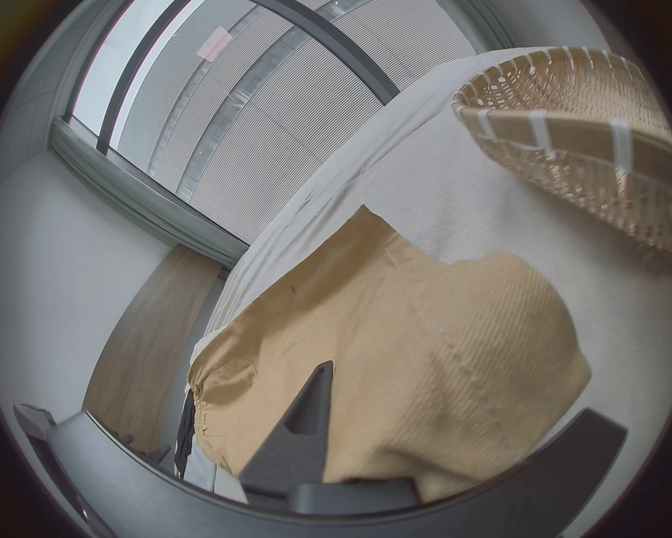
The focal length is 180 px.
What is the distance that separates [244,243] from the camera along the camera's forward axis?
4.074ft

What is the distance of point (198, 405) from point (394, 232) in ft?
1.33

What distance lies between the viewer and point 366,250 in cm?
16.7

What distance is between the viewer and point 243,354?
21.3 centimetres

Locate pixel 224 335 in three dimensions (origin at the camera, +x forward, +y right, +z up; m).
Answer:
(0.217, -0.152, -0.090)

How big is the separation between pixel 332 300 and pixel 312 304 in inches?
1.05

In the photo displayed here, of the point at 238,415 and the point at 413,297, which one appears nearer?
the point at 413,297

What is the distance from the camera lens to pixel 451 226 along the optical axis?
5.52 inches

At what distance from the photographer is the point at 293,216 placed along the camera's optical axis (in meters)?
0.62

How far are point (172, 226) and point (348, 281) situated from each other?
142.9 cm

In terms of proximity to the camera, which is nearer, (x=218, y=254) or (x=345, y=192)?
(x=345, y=192)

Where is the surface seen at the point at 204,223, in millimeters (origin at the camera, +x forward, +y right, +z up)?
(1070, -905, 315)

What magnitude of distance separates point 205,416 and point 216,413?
42mm

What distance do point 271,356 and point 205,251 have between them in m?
1.33

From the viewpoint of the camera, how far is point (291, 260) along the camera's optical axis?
0.39m

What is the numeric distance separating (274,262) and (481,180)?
46.9cm

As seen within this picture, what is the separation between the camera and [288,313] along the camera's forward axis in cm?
19.9

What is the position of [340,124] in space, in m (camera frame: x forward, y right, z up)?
(0.870, 0.031, 0.825)

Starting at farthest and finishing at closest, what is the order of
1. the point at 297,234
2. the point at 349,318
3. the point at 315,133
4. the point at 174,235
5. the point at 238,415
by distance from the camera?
the point at 174,235 > the point at 315,133 > the point at 297,234 > the point at 238,415 > the point at 349,318

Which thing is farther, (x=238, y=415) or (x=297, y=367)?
(x=238, y=415)

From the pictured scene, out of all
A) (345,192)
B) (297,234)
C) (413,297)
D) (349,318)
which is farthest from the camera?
(297,234)

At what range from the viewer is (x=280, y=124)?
847 mm

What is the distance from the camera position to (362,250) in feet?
0.55
